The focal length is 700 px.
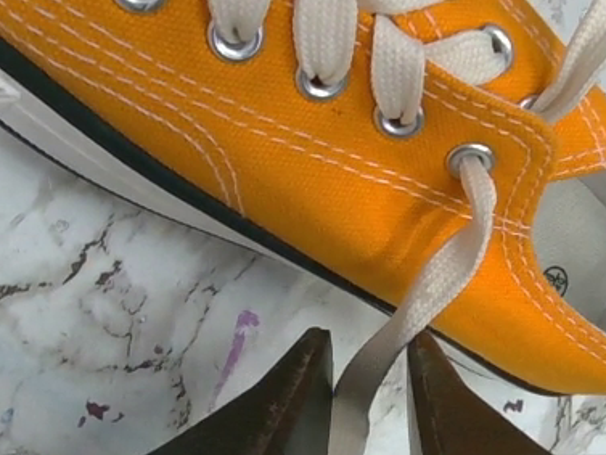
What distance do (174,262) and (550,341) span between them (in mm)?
90

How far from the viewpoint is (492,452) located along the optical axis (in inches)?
3.07

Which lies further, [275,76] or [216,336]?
[216,336]

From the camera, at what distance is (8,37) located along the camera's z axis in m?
0.12

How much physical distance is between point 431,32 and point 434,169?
2.7cm

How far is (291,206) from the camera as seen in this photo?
13.7 centimetres

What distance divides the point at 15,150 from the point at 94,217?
0.02 m

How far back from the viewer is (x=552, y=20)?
21.4cm

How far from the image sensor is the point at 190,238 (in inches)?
6.57

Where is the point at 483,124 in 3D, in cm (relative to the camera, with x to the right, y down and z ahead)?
(3.4, -1.9, 12.8)

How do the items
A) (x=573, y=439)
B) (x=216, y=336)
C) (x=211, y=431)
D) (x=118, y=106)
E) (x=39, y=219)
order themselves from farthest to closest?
(x=573, y=439), (x=216, y=336), (x=39, y=219), (x=118, y=106), (x=211, y=431)

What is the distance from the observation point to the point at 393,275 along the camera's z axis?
147mm

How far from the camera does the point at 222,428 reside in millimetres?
92

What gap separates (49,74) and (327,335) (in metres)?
0.07

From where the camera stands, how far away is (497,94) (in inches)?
5.07

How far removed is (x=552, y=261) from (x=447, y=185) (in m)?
0.07

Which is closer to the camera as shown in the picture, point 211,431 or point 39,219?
point 211,431

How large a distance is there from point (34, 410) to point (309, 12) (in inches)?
4.00

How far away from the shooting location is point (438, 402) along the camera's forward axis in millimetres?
98

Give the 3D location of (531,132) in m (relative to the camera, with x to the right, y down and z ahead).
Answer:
(0.043, -0.018, 0.128)

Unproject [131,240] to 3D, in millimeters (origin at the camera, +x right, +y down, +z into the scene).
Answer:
(-37, 3, 161)

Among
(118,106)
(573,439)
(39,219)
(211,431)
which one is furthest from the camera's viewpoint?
(573,439)
